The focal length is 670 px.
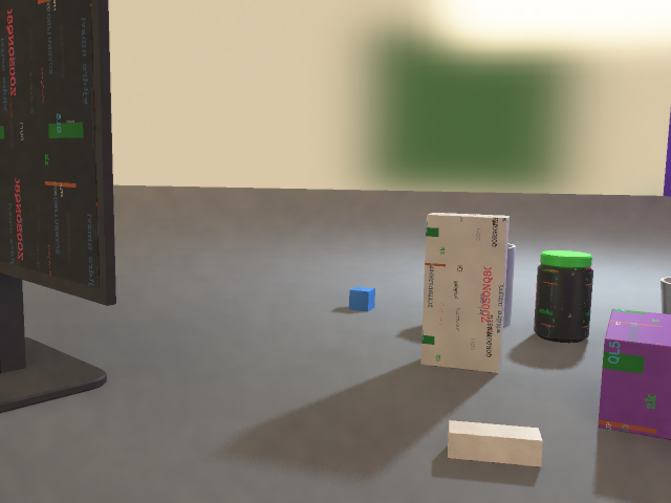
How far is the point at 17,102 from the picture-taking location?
56.7cm

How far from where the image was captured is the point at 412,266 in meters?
1.46

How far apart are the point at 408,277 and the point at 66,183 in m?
0.89

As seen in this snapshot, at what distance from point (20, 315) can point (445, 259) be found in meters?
0.45

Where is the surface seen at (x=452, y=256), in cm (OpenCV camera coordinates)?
(12.8, 0.5, 73.2)

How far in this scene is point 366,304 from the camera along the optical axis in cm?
101.8

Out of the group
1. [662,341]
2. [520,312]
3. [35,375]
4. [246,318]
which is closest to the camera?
[662,341]

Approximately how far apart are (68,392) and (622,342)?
1.657 ft

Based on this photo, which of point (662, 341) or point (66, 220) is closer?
point (66, 220)

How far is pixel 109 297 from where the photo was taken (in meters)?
0.50

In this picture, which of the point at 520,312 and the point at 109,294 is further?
the point at 520,312

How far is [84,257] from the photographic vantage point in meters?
0.51

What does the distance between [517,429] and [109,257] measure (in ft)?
1.11

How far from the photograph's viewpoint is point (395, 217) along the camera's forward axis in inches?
107.18

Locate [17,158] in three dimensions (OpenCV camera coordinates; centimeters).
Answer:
(-27.4, -8.0, 57.7)

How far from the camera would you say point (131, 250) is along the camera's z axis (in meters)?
1.62

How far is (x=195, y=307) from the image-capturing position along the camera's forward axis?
1.02 metres

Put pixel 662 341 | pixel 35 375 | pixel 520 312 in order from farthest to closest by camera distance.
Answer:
pixel 520 312
pixel 35 375
pixel 662 341

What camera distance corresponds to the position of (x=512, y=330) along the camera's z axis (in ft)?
3.02

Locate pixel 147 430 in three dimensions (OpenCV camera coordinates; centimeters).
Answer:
(-15.8, 15.0, 56.3)

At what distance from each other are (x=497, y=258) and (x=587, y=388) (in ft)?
0.53

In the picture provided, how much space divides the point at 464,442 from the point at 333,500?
0.396 ft
